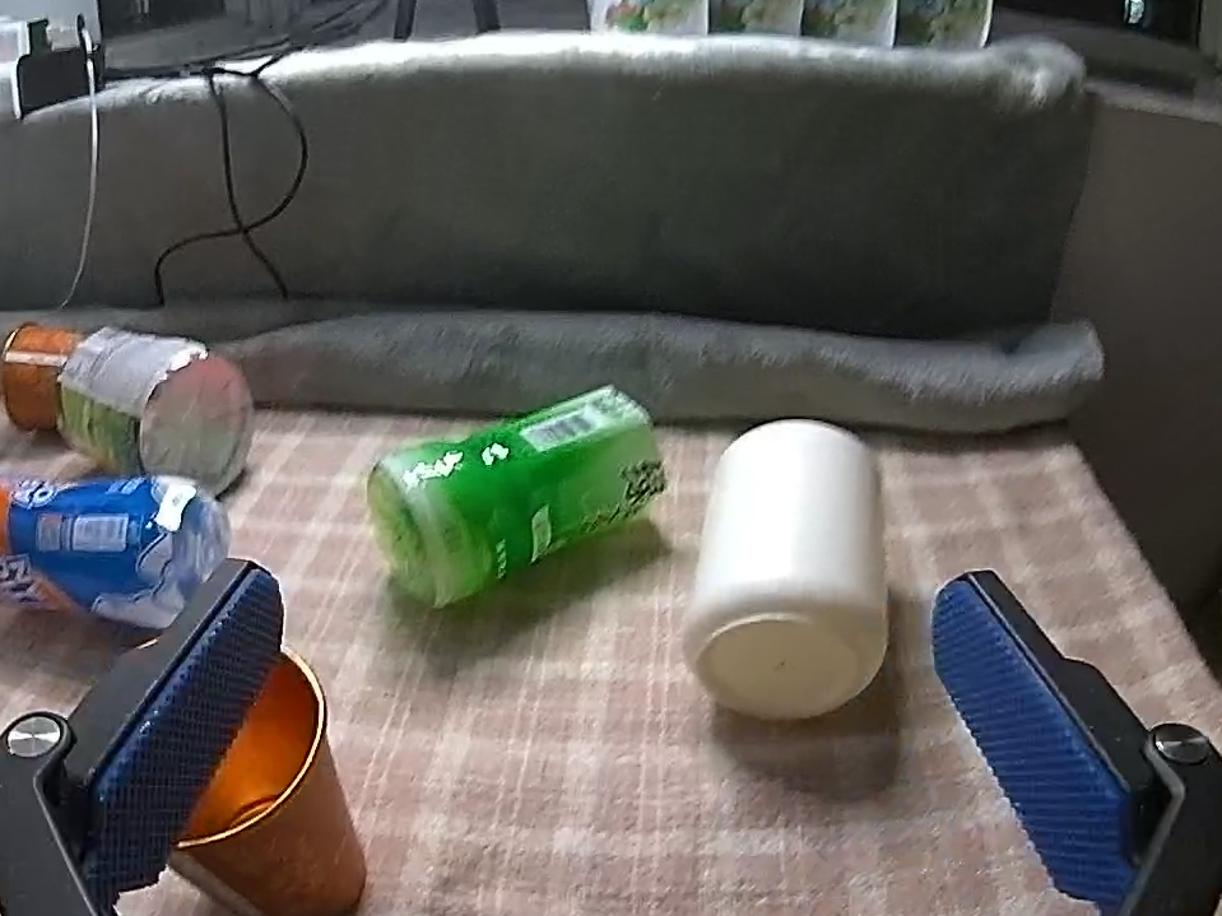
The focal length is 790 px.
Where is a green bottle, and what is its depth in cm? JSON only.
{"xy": [467, 512], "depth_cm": 29.0}
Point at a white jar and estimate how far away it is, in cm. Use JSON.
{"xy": [785, 627], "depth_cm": 23.0}
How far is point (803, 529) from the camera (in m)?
0.253
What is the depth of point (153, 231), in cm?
46.5
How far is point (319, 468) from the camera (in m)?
0.405
